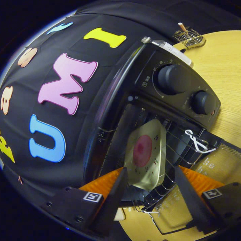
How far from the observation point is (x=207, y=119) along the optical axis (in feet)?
0.459

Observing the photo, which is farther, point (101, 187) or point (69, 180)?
point (69, 180)

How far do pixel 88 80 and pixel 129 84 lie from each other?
1.931 ft

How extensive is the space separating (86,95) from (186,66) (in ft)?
1.932

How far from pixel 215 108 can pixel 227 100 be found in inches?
2.09

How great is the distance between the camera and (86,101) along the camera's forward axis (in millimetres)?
618

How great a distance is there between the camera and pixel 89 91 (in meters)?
0.610

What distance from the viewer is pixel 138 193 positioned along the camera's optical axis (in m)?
0.220

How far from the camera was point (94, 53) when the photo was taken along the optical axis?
1.844 ft

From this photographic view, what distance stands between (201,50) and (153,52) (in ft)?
1.196

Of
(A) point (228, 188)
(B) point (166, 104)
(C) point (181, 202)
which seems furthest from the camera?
(C) point (181, 202)

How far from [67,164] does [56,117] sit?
1.188 feet

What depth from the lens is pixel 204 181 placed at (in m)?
0.067

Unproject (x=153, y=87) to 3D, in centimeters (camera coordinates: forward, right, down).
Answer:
(10.2, 3.1, -3.8)

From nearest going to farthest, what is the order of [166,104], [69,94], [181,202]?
[166,104], [181,202], [69,94]

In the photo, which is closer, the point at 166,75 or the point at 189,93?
the point at 166,75

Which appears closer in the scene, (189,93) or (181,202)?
(189,93)

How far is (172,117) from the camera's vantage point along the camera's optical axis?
125mm

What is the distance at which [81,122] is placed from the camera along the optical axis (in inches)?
24.85

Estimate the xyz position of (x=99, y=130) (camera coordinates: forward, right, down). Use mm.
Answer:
(108, -21, 11)

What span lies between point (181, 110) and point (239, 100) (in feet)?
0.484

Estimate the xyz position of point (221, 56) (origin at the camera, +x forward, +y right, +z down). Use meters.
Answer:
(0.154, 0.265, -0.227)

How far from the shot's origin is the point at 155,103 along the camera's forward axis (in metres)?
0.110
